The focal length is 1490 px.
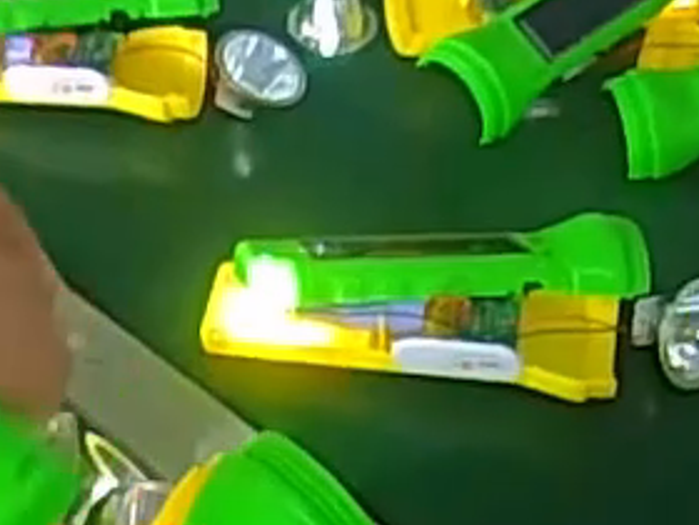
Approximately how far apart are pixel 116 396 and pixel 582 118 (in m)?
0.276

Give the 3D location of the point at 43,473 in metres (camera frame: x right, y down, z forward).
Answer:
(-0.063, 0.044, 0.306)

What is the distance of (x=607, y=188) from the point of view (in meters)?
0.717

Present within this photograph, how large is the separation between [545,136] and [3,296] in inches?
17.45

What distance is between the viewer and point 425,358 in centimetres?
58.2

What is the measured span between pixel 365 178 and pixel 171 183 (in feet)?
0.322

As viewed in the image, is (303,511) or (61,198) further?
(61,198)

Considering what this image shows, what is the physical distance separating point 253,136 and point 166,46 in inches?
2.38

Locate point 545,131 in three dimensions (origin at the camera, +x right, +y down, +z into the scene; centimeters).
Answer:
(9.6, -6.4, 72.9)

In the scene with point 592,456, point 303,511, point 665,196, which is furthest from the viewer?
point 665,196

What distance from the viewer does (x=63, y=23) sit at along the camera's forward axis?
0.697 m

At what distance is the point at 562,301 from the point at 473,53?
0.140 m

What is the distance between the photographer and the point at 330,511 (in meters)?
0.393

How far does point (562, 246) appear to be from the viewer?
0.604 meters

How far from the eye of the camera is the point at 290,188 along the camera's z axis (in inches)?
28.70

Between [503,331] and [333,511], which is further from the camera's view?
[503,331]

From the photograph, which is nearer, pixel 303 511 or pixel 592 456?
pixel 303 511

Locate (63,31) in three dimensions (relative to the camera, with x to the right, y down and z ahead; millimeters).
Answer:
(-134, -108, 694)

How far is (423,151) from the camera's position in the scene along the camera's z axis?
2.409ft

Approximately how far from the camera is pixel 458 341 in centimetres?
58.1

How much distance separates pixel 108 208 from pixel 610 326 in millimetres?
237

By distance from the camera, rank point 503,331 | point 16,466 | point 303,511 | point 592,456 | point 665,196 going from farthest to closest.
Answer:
1. point 665,196
2. point 592,456
3. point 503,331
4. point 303,511
5. point 16,466

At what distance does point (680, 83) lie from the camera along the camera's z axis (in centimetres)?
68.1
